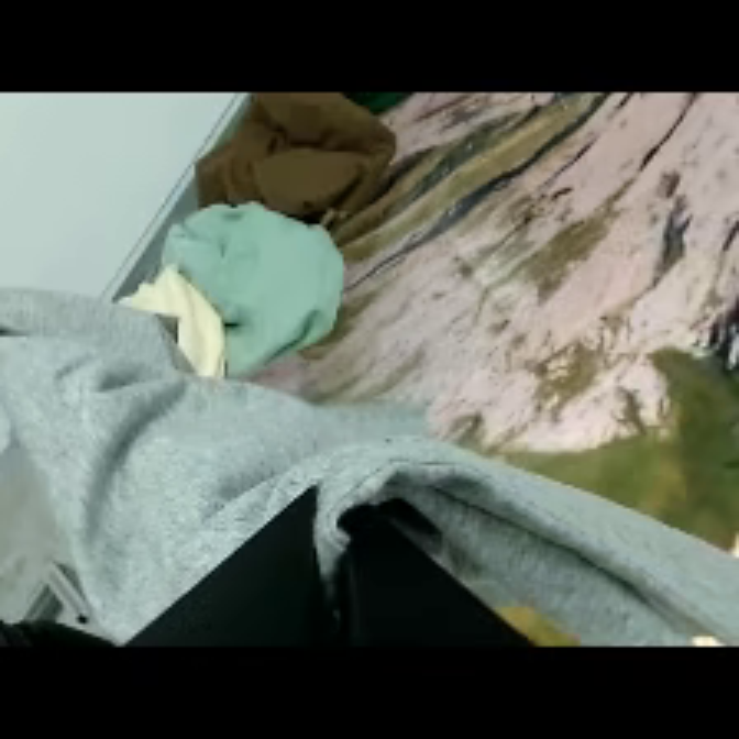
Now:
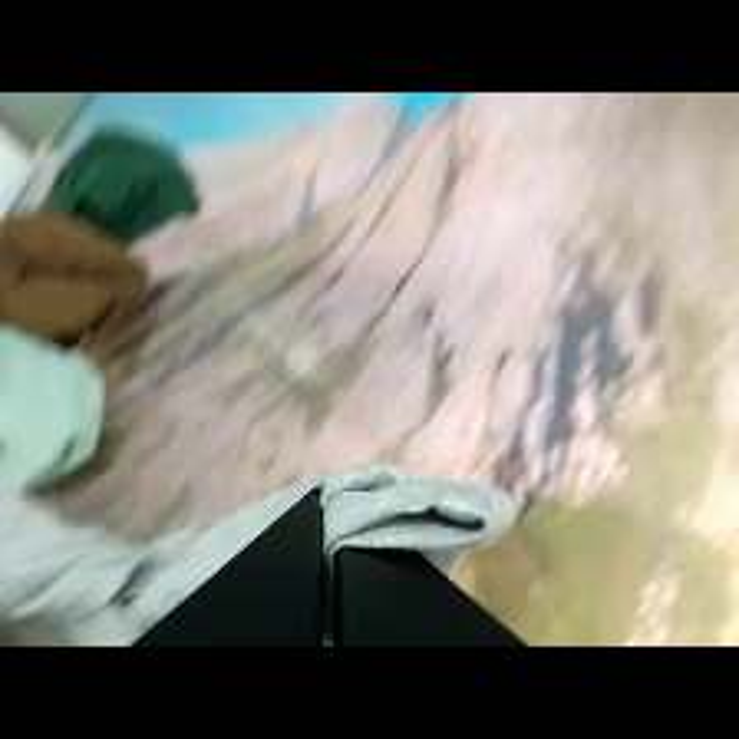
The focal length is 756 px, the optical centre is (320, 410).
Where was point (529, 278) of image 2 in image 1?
out of view
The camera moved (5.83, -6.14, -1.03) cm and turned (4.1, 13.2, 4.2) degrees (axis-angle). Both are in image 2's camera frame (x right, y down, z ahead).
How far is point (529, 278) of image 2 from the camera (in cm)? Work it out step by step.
In image 1: out of view, so can't triangulate
Estimated depth ≈ 62.5 cm
